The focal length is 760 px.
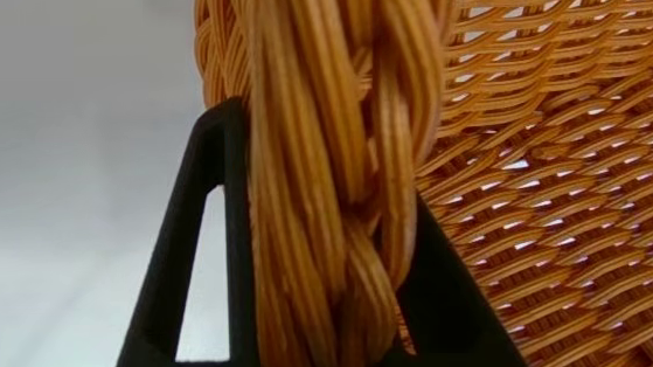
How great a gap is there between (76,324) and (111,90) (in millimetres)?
99

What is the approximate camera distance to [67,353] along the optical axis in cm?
28.8

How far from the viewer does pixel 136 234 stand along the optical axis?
0.280m

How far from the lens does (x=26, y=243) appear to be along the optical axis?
0.250 m

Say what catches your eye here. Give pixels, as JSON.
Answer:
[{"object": "basket", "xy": [643, 77]}]

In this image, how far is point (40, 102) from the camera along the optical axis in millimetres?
227

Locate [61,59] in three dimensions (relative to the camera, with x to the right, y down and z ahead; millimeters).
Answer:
(-82, -39, 224)

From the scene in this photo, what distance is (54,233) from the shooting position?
0.255 meters

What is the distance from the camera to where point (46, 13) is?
0.214 meters

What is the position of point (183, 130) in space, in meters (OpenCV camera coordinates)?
(-0.052, -0.019, 0.270)

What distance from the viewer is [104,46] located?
0.232m

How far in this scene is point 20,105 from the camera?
8.80 inches
